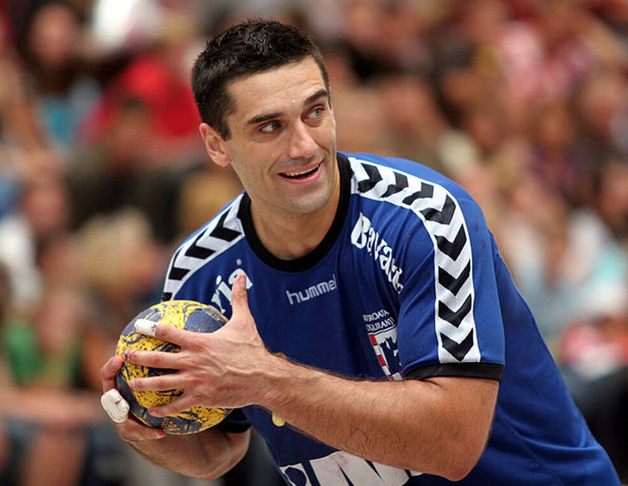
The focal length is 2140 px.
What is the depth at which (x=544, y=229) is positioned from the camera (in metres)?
20.1

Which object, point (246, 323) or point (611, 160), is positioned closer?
point (246, 323)

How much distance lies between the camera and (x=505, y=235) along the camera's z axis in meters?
18.8

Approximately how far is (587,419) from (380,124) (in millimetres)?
5804

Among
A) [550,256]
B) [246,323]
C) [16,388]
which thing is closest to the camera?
[246,323]

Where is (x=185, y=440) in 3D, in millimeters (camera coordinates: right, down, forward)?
(-519, 795, 8610)

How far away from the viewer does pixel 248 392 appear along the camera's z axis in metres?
6.82

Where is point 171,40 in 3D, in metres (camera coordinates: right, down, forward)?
(-1.32, -1.88, 19.89)

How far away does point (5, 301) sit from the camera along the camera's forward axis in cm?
1499

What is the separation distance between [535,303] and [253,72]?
11.3 metres

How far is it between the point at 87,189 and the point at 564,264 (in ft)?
14.2

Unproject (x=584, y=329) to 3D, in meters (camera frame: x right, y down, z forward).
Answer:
(2.13, 0.68, 16.84)

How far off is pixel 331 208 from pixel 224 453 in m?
1.46

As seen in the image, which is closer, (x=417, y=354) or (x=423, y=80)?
(x=417, y=354)

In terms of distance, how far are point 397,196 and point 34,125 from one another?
1173 centimetres

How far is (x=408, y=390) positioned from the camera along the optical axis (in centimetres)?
689

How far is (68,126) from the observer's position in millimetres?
20112

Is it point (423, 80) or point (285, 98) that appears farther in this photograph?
point (423, 80)

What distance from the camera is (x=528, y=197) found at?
20795 millimetres

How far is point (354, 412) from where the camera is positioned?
6.89 m

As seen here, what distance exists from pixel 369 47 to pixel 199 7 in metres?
1.91

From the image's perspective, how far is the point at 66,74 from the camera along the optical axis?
66.0 ft

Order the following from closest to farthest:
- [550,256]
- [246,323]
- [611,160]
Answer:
1. [246,323]
2. [550,256]
3. [611,160]
